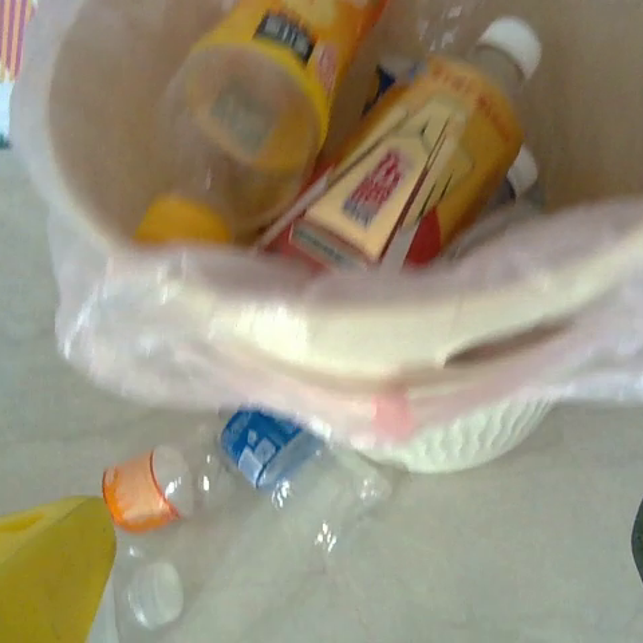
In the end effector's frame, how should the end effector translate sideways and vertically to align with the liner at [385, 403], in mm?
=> right by 4, down by 21
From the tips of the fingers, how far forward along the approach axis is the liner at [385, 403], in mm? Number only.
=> 66
